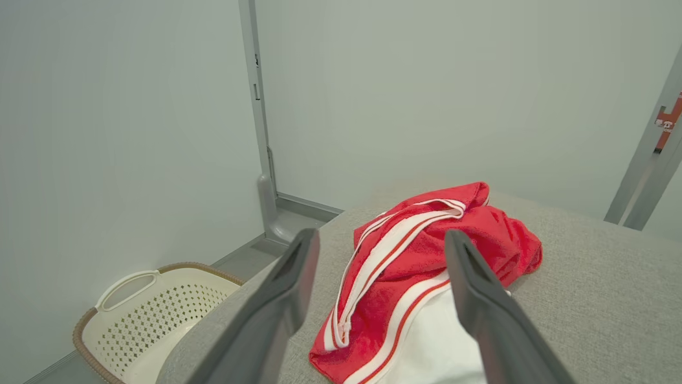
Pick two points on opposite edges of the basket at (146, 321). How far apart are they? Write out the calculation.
True size ≈ 25.2 cm
Edge pixels: (104, 379), (189, 263)
Size in pixels = sqrt((189 - 104)^2 + (379 - 263)^2) = 144 px
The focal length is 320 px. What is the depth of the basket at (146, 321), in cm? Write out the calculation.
Depth = focal length * true size / size in pixels = 320 * 25.2 / 144 = 56.0 cm
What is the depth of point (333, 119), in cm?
91.4
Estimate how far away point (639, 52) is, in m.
0.564
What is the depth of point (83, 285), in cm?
51.4
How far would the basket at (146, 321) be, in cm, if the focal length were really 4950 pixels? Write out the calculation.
Depth = focal length * true size / size in pixels = 4950 * 25.2 / 144 = 866.2 cm
